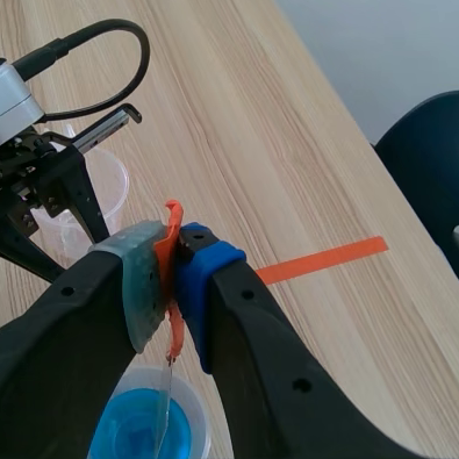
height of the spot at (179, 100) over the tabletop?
It's 0.0 in up.
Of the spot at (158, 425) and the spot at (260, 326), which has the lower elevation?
It's the spot at (158, 425).
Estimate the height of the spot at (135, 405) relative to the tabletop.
Its height is 1.1 in.
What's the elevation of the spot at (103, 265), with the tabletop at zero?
It's 13.3 in up.
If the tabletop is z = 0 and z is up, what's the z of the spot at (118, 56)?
Its height is 0.0 in.
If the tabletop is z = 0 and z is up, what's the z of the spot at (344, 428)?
It's 14.5 in up.
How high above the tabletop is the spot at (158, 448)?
Its height is 0.7 in.
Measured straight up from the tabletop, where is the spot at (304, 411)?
Its height is 14.4 in.
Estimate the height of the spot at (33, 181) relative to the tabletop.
Its height is 7.9 in.
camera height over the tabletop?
The camera is at 16.9 in.
